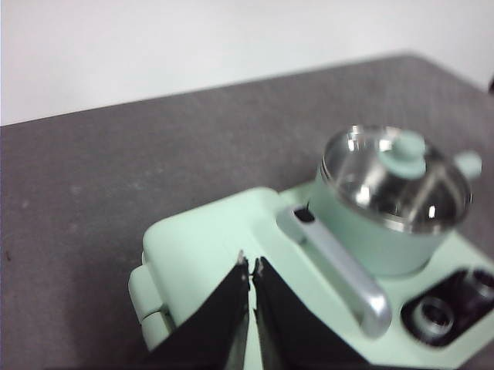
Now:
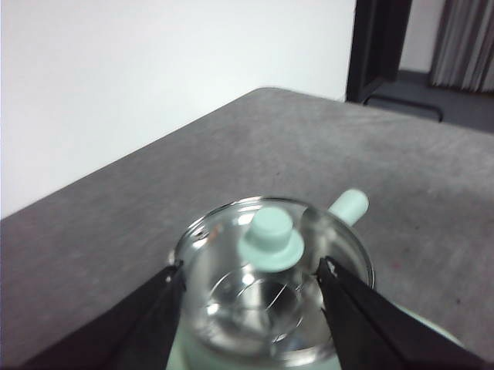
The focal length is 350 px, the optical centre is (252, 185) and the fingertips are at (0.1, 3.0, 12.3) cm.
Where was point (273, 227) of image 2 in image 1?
[411, 146]
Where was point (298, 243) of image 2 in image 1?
[422, 166]
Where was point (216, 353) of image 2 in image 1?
[349, 204]
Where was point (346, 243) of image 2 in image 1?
[455, 184]
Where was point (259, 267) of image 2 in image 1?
[390, 170]
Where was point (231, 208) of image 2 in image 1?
[377, 130]
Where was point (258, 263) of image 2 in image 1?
[390, 167]
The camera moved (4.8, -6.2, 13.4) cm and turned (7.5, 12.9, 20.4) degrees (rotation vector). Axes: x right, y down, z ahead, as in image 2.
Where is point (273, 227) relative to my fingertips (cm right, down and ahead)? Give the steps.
Same point in image 1: (411, 146)
Lens distortion: small
Without the rotation = (411, 146) rotated by (-7.5, -12.9, -20.4) degrees = (310, 157)
Parallax in y = 157 - 227 = -70 px
Pixels from centre = 157 - 185 = -28 px
Depth = (focal length * move down - pixels from centre * move ahead) / parallax = (350 * (-6.2) - (-28) * 13.4) / (-70) = (-2170 - (-375.2)) / (-70) = -1794.8 / (-70) = 25.6 cm
Right of the camera = (x - centre x) * depth / focal length = (273 - 252) * 25.6 / 350 = 1.5 cm
Down from the camera = (y - centre y) * depth / focal length = (227 - 185) * 25.6 / 350 = 3.1 cm
Offset = (right, down, depth) - fingertips = (1.5, 3.1, 25.6) - (0.1, 3.0, 12.3) = (1.4, 0.1, 13.3) cm
If I closed now, would that point be between the fingertips? no
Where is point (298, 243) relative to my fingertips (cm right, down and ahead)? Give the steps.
Same point in image 1: (422, 166)
Lens distortion: small
Without the rotation = (422, 166) rotated by (-7.5, -12.9, -20.4) degrees = (326, 171)
Parallax in y = 171 - 243 = -72 px
Pixels from centre = 171 - 185 = -14 px
Depth = (focal length * move down - pixels from centre * move ahead) / parallax = (350 * (-6.2) - (-14) * 13.4) / (-72) = (-2170 - (-187.6)) / (-72) = -1982.4 / (-72) = 27.5 cm
Right of the camera = (x - centre x) * depth / focal length = (298 - 252) * 27.5 / 350 = 3.6 cm
Down from the camera = (y - centre y) * depth / focal length = (243 - 185) * 27.5 / 350 = 4.6 cm
Offset = (right, down, depth) - fingertips = (3.6, 4.6, 27.5) - (0.1, 3.0, 12.3) = (3.5, 1.6, 15.2) cm
If I closed now, would that point be between the fingertips? no
